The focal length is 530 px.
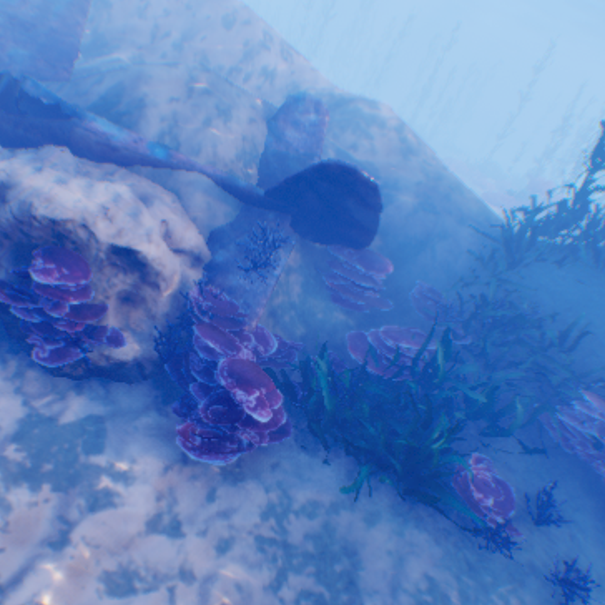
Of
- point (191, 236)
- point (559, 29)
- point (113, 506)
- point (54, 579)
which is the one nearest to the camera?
point (54, 579)

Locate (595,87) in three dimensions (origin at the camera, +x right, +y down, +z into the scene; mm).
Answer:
(43018, -30713, 89501)

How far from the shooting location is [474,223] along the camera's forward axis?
11.5 m

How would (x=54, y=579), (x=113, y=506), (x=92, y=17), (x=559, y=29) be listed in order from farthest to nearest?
1. (x=559, y=29)
2. (x=92, y=17)
3. (x=113, y=506)
4. (x=54, y=579)

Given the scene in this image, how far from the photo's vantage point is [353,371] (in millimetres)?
8735

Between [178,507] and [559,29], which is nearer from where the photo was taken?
[178,507]

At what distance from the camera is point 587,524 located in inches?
284

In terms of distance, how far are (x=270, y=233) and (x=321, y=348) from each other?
2097 mm

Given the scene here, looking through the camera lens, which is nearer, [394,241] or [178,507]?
[178,507]

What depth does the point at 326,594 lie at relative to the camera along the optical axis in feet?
18.4

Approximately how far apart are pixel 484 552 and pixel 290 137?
7461mm

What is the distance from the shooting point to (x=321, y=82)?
14246 mm

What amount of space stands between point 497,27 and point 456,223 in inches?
2996

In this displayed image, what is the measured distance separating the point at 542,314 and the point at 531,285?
68cm

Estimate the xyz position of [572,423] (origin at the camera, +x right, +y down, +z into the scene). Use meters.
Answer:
(3.96, 1.83, 8.01)

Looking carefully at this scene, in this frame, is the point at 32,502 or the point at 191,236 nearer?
the point at 32,502

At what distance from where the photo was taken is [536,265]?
10518 millimetres

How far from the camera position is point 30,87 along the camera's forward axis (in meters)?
8.49

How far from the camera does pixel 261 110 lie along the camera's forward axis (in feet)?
34.4

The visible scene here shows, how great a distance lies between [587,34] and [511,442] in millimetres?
60056

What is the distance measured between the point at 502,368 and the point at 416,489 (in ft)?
11.5

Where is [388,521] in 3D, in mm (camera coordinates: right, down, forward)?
(1082, 2789, 6488)

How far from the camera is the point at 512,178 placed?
45264 mm
